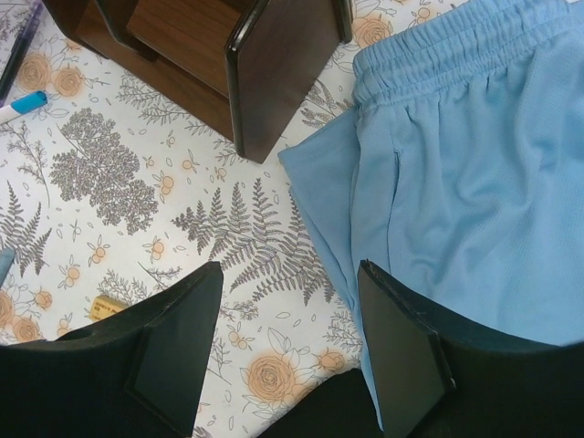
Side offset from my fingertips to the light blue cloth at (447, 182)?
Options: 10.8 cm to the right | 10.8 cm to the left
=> 10.8 cm to the right
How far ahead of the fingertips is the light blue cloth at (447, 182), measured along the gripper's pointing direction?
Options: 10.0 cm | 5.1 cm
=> 10.0 cm
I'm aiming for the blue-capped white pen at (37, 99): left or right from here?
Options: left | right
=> left
